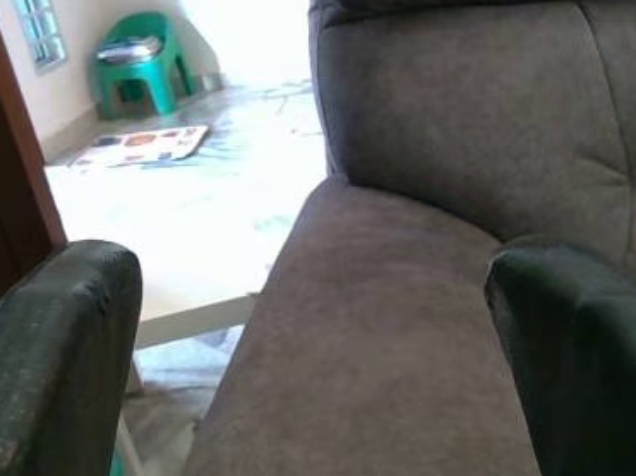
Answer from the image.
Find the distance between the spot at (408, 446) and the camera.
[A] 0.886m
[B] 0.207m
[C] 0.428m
[C]
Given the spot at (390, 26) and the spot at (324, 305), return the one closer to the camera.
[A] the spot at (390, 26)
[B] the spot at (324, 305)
[B]
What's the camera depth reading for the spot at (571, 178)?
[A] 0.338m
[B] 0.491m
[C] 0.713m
[C]
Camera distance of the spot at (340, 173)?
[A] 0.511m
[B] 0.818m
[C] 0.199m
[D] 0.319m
[B]
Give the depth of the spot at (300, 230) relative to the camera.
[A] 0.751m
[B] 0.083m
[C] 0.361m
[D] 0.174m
[A]
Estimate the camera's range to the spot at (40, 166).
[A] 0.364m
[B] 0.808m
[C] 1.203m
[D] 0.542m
[C]
